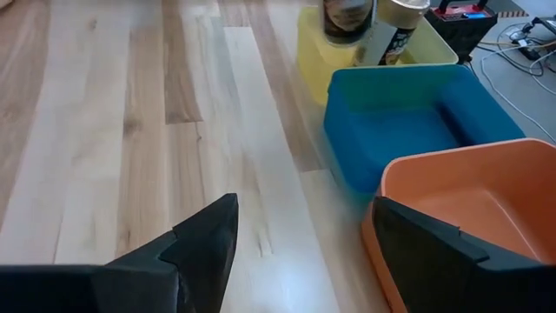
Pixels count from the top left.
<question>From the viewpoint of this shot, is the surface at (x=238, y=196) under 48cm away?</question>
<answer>yep</answer>
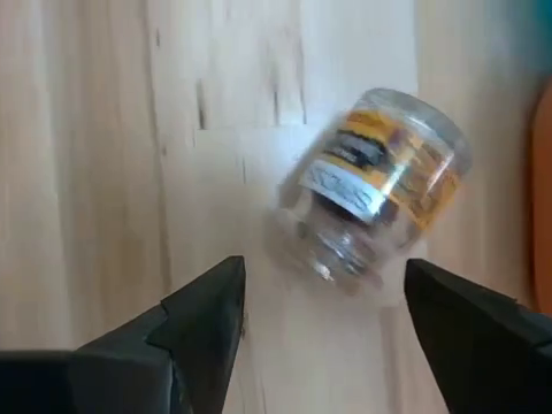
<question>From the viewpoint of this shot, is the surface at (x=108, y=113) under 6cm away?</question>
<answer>nope</answer>
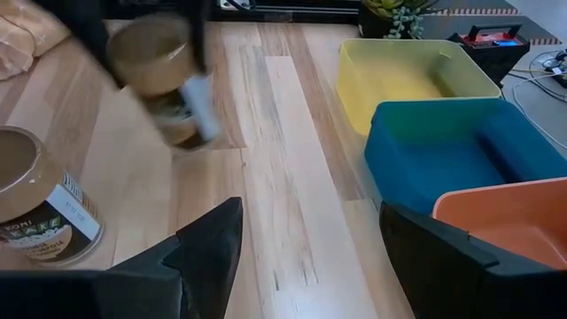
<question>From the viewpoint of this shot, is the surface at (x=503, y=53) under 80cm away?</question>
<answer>nope</answer>
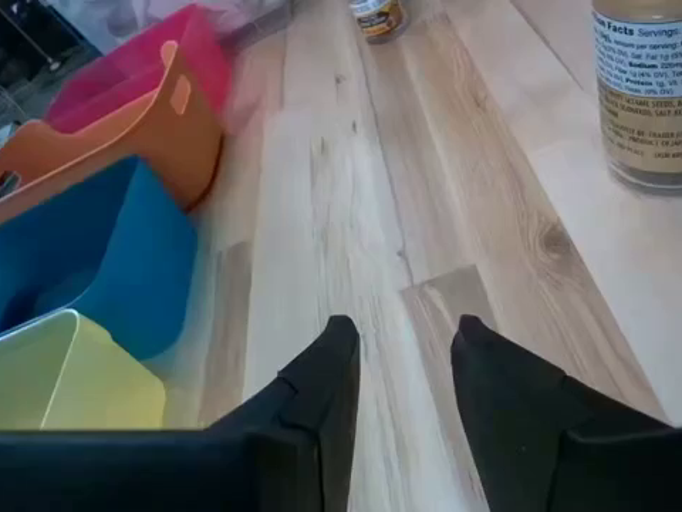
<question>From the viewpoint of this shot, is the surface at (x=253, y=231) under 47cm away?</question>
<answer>yep</answer>
